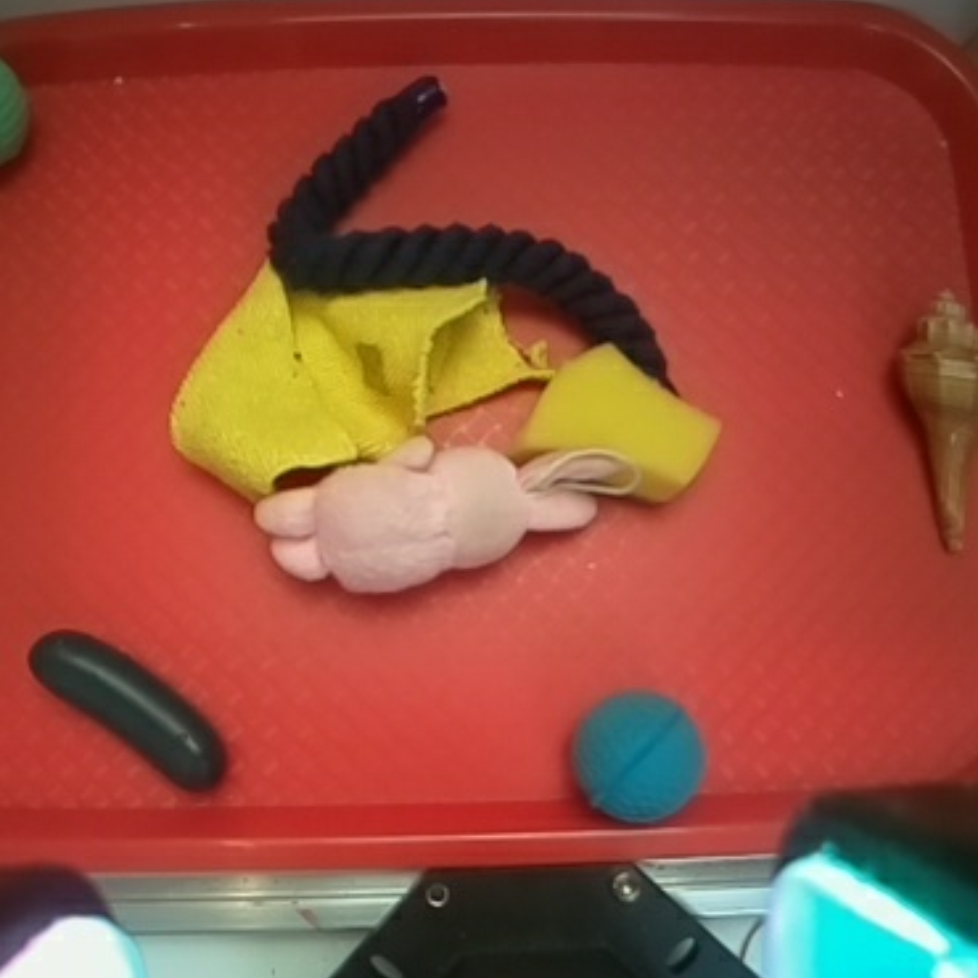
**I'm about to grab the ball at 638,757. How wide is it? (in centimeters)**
To fit around the ball at 638,757, the fingers should spread 4.0 cm.

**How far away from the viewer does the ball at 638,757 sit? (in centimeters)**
The range from the camera to the ball at 638,757 is 26.6 cm.

